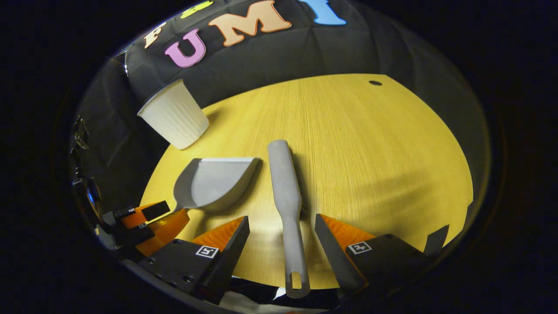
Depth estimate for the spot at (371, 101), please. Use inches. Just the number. 11.9
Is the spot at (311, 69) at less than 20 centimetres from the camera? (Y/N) N
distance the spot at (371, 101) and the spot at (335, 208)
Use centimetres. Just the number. 34.5
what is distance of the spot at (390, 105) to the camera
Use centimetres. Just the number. 27.4
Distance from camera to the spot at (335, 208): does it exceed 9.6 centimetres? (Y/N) Y
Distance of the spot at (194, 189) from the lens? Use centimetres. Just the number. 28.1
